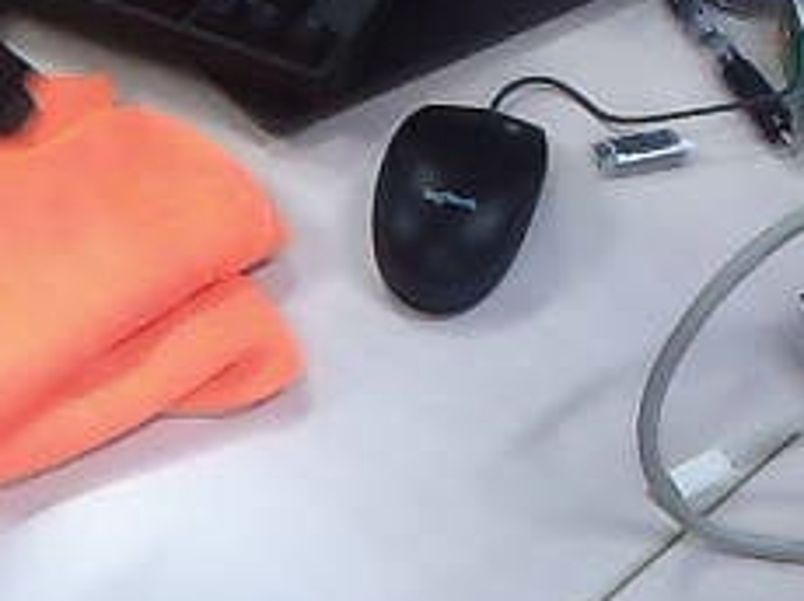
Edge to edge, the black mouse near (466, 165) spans 6 centimeters.
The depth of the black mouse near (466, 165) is 60 centimeters.
